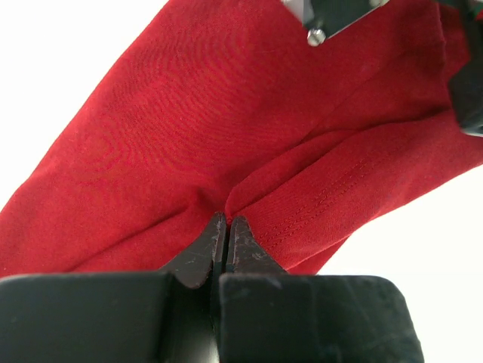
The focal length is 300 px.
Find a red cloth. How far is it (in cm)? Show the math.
Location: (220, 113)
Endpoints: (58, 137), (463, 134)
Apparent span = √((463 − 58)² + (137 − 134)²) = 405 px
Actual span ≈ 23.8 cm
Depth = focal length × actual span ÷ apparent span = 300 × 23.8 ÷ 405 = 17.6 cm
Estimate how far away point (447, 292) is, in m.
0.237
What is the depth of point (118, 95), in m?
0.170
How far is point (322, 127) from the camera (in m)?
0.191
